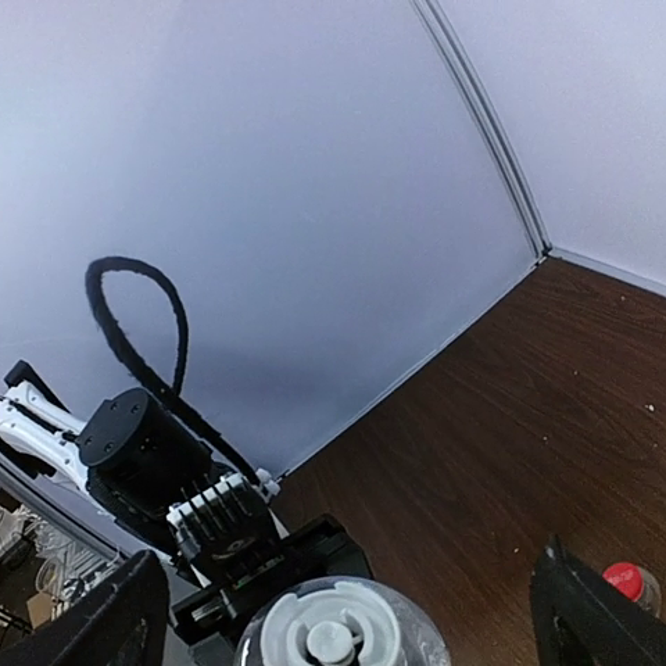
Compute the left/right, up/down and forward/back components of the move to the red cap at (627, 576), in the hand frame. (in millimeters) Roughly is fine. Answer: 190 millimeters right, then 165 millimeters down, then 98 millimeters forward
